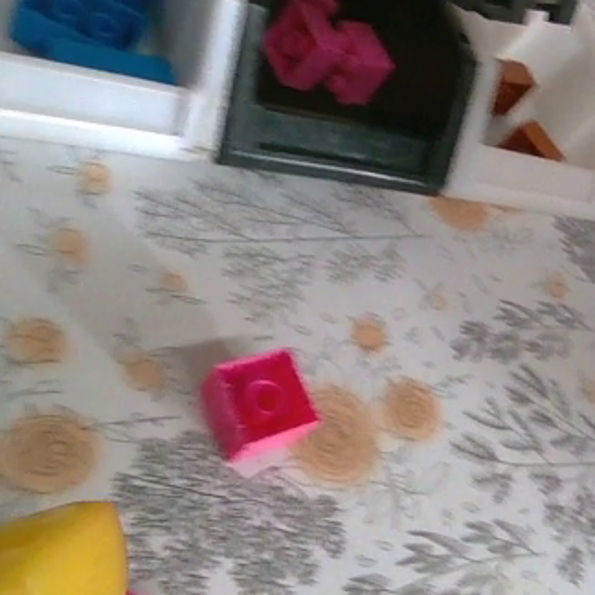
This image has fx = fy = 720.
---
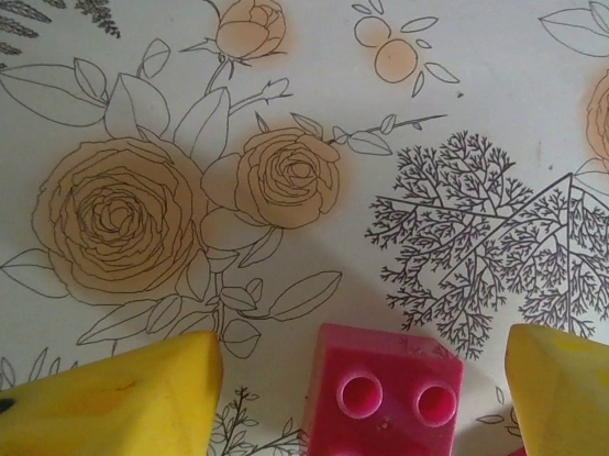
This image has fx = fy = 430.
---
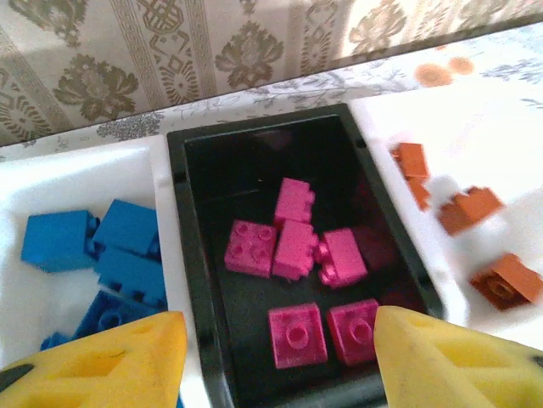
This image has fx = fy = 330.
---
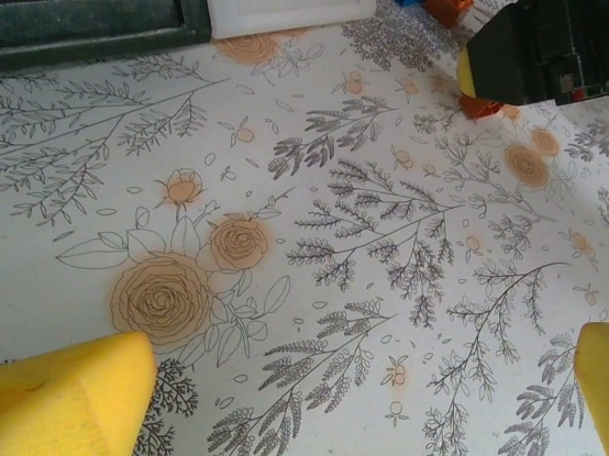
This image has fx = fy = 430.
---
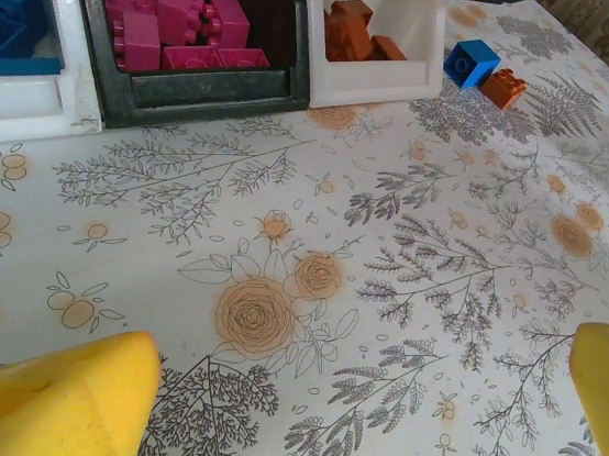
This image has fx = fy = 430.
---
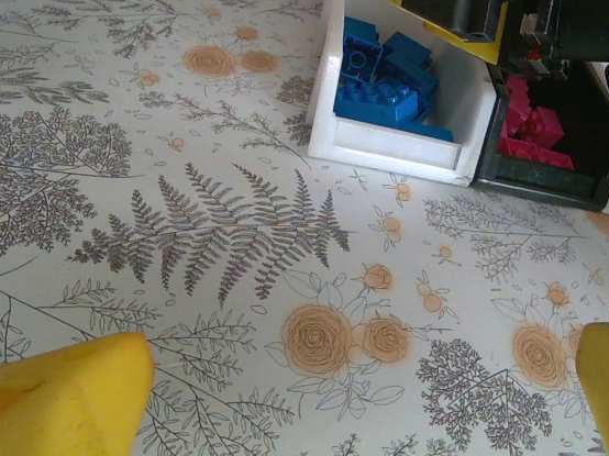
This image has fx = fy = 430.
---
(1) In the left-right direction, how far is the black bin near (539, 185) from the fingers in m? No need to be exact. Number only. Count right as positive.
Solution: +0.14
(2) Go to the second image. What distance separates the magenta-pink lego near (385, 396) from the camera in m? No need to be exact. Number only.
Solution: 0.09
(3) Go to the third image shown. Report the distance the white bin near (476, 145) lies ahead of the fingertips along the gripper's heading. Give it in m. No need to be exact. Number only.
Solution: 0.19
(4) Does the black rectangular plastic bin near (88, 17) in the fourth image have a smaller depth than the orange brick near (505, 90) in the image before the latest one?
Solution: yes
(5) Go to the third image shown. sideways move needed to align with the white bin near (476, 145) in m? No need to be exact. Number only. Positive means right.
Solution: +0.16
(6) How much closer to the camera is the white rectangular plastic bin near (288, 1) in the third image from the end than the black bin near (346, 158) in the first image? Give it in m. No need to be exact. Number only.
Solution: 0.08
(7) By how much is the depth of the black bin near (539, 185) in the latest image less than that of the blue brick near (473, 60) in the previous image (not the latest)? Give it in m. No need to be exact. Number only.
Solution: 0.08
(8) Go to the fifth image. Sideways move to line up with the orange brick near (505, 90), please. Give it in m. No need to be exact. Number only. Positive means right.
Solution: +0.14
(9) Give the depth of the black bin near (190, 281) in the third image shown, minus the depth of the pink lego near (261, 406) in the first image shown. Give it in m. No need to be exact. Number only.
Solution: -0.10
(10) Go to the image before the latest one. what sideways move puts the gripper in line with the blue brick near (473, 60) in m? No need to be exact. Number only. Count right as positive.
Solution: +0.11
